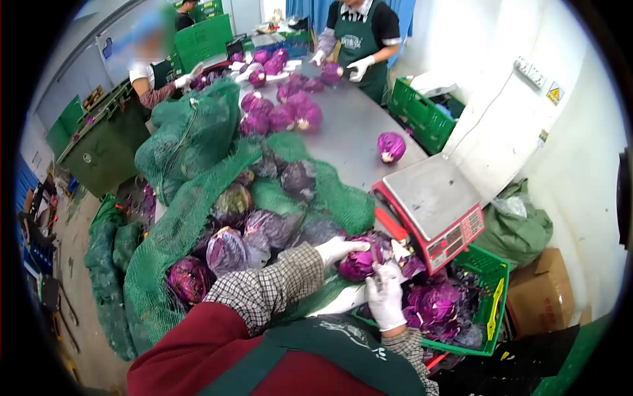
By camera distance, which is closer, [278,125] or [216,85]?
[278,125]

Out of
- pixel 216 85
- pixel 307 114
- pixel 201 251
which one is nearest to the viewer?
pixel 201 251

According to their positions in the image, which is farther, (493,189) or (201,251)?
(493,189)

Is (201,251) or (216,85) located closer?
(201,251)

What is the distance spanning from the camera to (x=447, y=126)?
1.063m

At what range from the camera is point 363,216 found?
564 mm

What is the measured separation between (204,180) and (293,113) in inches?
17.26

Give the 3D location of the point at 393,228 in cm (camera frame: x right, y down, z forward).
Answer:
(20.3, 8.5, 56.7)

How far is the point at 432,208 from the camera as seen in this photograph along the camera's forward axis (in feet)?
1.618

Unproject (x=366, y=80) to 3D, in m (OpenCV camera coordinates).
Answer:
(0.264, -0.730, 1.069)

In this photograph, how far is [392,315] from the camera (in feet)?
1.104

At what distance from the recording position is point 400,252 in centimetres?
51.6

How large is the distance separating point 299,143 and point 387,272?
51.0 centimetres

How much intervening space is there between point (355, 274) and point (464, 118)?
3.598ft

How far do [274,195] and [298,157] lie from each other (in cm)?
15.8

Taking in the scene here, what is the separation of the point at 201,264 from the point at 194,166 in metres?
0.295

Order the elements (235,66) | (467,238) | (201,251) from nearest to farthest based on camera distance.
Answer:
(201,251)
(467,238)
(235,66)

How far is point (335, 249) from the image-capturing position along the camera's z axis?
40.9 centimetres

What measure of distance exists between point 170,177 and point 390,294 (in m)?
0.719

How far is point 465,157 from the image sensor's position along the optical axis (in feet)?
3.284

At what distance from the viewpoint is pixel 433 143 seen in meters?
1.215

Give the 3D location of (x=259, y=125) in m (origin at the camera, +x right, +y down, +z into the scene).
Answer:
(-0.244, -0.282, 0.707)

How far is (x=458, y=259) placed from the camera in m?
0.736
